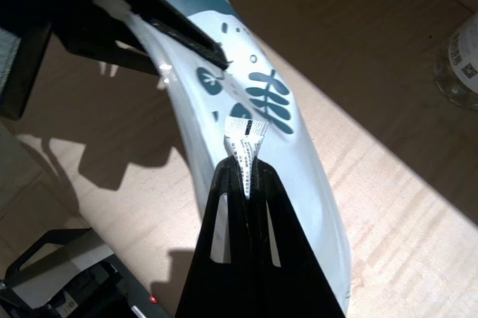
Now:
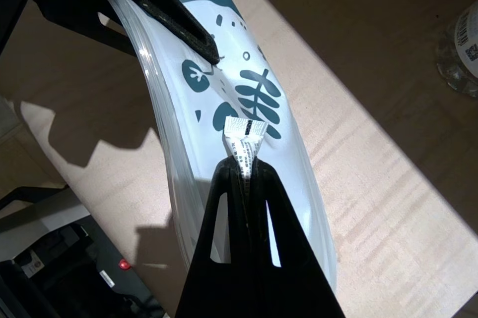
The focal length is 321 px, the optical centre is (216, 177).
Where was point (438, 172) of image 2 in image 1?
[452, 188]
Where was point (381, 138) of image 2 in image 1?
[390, 161]
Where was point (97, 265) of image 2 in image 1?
[128, 300]
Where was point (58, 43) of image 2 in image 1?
[79, 106]
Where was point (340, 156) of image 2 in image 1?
[351, 182]
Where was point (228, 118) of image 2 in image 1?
moved
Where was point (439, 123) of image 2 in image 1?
[447, 139]
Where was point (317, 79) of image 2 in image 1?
[320, 111]
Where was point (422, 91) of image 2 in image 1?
[425, 110]
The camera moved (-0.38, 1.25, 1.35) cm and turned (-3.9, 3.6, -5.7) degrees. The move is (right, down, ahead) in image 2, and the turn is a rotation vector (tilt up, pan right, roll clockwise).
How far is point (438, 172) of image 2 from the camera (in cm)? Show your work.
Same point in image 1: (452, 188)
Lens distortion: small
Without the rotation = (452, 188) rotated by (3.9, -3.6, 5.7) degrees = (421, 188)
Parallax in x = 421 - 438 = -17 px
Pixels from centre = 421 - 216 = 205 px
Depth = (focal length × move right - pixels from centre × move ahead) / parallax = (321 × (-0.38) - 205 × 1.35) / (-17) = (-121.98 - 276.75) / (-17) = -398.73 / (-17) = 23.5 cm
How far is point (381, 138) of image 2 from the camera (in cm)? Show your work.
Same point in image 1: (390, 161)
Lens distortion: small
Without the rotation = (390, 161) rotated by (3.9, -3.6, 5.7) degrees = (367, 156)
Parallax in y = 156 - 138 = 18 px
Pixels from centre = 156 - 177 = -21 px
Depth = (focal length × move down - pixels from centre × move ahead) / parallax = (321 × 1.25 - (-21) × 1.35) / 18 = (401.25 - (-28.35)) / 18 = 429.6 / 18 = 23.9 cm
